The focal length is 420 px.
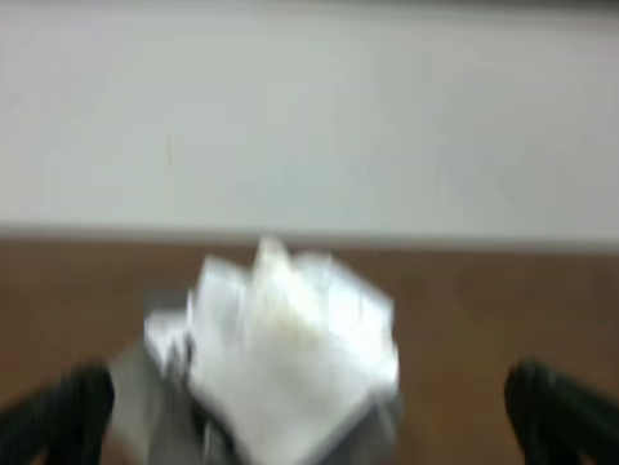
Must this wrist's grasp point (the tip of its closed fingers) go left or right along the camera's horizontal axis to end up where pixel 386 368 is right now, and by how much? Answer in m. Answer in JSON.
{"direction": "right", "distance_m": 0.078}

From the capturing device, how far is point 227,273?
467 mm

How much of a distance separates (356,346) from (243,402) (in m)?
0.120

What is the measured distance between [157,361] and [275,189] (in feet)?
1.069

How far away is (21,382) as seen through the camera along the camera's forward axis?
0.500 metres

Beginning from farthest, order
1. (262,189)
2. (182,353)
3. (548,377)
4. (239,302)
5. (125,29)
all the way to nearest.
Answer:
(262,189) → (125,29) → (239,302) → (182,353) → (548,377)

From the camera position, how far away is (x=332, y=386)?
0.404 meters

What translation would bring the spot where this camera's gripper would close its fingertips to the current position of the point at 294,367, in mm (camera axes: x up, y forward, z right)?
(-95, 304, -14)

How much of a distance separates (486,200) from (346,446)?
1.496 ft

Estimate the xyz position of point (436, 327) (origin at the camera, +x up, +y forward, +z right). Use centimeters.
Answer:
(-13.6, 59.7, 18.2)

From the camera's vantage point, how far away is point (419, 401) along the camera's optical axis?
50.9cm

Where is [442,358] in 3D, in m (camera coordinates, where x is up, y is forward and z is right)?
(-0.168, 0.558, 0.179)

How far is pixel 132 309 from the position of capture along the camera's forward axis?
592mm

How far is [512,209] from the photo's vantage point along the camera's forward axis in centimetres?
69.5

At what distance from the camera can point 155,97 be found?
56.4cm

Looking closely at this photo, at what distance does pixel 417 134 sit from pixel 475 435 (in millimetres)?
398

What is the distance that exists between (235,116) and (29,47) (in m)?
0.265

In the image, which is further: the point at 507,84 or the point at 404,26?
the point at 507,84

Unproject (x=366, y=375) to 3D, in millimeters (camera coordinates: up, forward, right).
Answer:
(-142, 416, 57)

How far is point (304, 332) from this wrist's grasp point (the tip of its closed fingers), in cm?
33.0

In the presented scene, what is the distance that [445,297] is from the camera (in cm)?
63.9

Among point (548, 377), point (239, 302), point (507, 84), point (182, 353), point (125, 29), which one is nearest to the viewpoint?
point (548, 377)

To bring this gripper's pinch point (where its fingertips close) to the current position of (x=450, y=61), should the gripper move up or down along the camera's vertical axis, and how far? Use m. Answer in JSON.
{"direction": "up", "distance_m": 0.255}

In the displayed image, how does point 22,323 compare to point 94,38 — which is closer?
point 94,38

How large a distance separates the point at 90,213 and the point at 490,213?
2.177 feet

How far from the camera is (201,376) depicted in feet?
1.263

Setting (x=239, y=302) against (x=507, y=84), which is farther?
(x=507, y=84)
